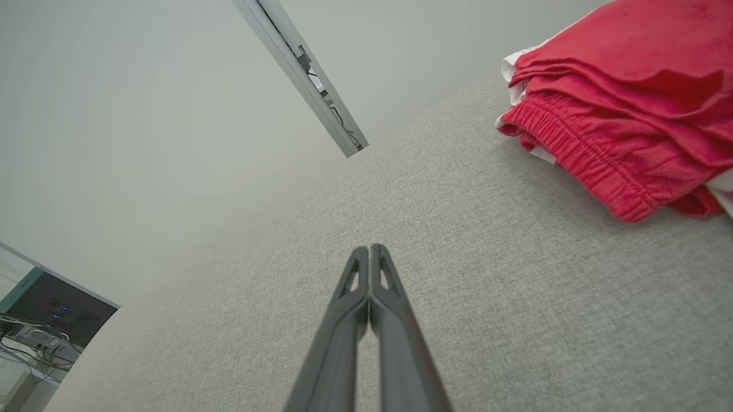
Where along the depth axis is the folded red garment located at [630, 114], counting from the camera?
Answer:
The folded red garment located at [630, 114] sits about 0.122 m away.
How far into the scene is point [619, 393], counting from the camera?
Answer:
The camera is 0.105 m from point [619, 393].
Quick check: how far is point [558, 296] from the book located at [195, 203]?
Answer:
I'd need a view that shows the book, and this one doesn't.
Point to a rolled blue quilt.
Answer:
I can't spot any rolled blue quilt.
